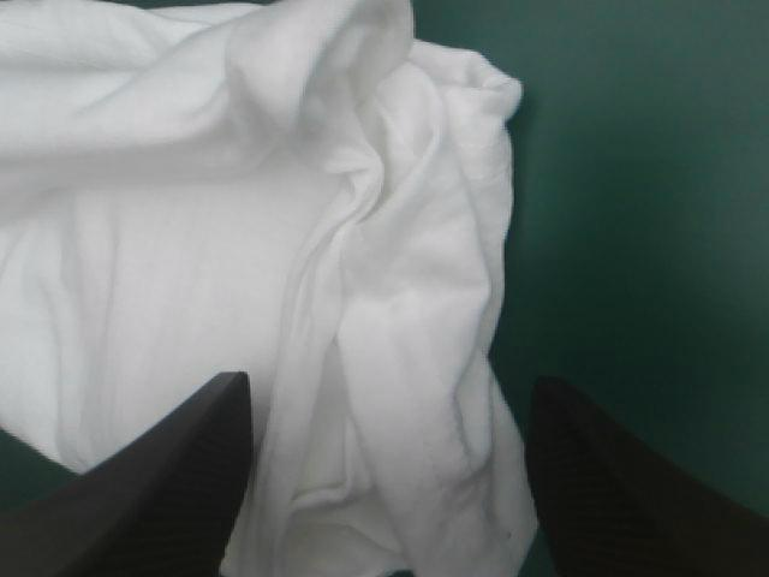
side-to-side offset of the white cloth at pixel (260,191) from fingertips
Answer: Left 30 mm
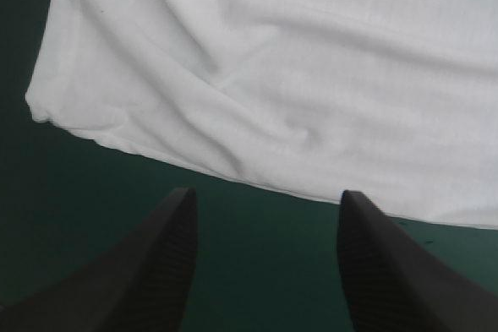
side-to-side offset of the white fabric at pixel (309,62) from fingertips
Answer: Right 26 mm
